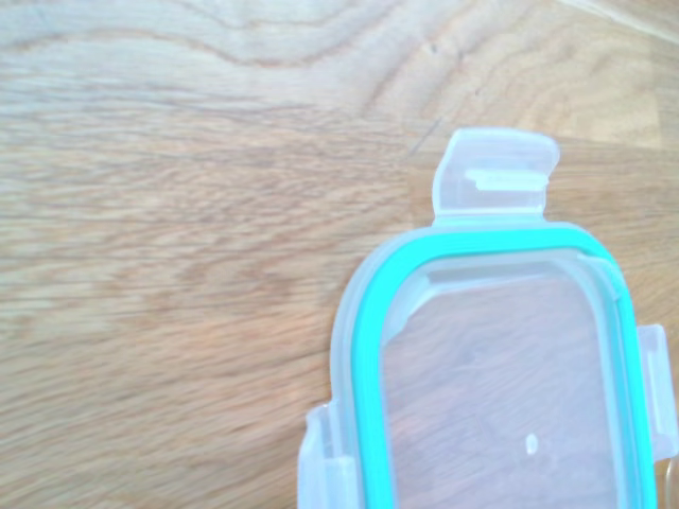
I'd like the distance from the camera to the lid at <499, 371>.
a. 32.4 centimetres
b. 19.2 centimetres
b
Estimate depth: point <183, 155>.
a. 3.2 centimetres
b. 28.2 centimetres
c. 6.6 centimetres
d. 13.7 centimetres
d
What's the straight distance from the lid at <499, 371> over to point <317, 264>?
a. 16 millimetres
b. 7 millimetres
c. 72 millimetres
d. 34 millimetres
c
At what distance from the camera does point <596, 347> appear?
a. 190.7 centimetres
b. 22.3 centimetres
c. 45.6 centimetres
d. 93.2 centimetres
b
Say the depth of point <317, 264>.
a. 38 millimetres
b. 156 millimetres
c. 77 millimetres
b
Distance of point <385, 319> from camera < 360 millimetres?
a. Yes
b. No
a
